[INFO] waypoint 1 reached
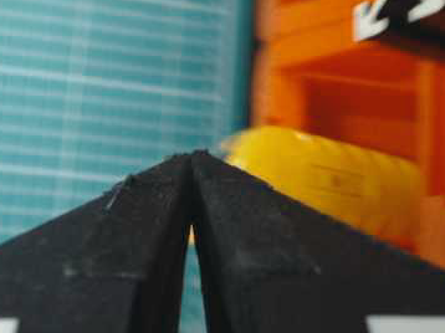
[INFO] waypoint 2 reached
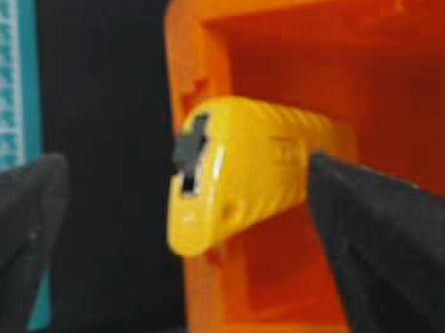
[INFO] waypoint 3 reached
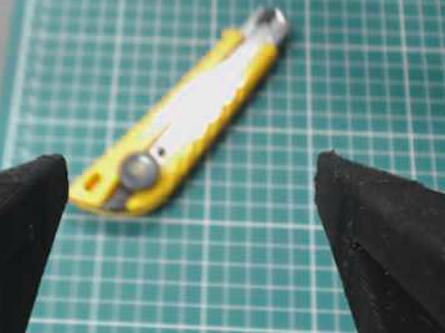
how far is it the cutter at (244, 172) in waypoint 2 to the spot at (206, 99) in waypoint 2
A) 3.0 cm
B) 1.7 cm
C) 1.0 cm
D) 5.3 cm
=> A
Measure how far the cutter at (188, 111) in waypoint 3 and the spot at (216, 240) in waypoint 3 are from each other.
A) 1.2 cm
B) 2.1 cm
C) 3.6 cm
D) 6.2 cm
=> D
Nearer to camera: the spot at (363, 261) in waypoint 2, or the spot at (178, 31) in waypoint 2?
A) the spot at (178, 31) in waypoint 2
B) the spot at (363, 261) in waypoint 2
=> B
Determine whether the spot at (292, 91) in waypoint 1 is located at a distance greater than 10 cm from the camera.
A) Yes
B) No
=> A
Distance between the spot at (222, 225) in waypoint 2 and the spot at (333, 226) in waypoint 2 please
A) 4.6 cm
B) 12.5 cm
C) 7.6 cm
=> A
